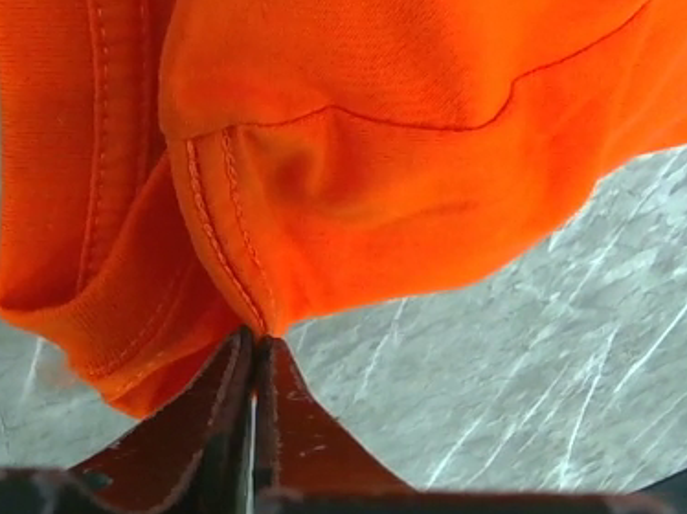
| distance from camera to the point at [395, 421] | 253 millimeters |
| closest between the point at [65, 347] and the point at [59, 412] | the point at [65, 347] |
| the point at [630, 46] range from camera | 163 millimeters |
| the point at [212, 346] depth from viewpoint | 156 millimeters |
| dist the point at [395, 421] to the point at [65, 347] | 137 millimeters |
